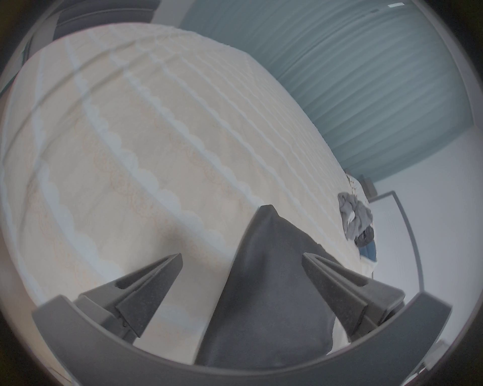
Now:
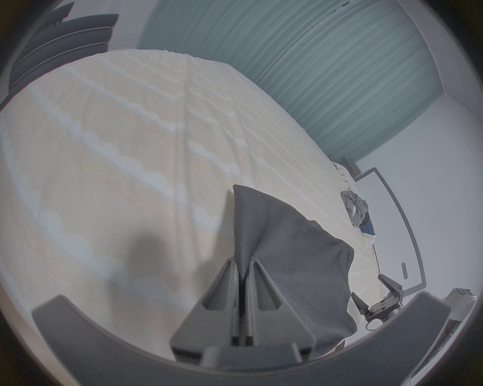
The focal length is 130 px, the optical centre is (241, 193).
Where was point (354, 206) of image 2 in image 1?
[352, 212]
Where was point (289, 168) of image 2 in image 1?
[223, 97]
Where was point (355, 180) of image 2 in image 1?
[369, 201]
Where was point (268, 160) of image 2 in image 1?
[185, 77]
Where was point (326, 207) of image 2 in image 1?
[281, 166]
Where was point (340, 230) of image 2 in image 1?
[306, 215]
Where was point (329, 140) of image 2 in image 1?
[347, 150]
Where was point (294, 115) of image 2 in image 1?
[313, 116]
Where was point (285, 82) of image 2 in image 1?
[306, 80]
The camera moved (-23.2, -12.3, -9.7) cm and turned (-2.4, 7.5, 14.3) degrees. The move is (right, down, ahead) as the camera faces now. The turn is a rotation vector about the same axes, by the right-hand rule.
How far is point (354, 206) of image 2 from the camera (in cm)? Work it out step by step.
Same point in image 1: (352, 212)
Lens distortion: too large to triangulate
Depth by eye ≈ 59.3 cm
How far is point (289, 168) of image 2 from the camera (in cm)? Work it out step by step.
Same point in image 1: (223, 97)
Lens distortion: too large to triangulate
Depth by eye ≈ 30.6 cm
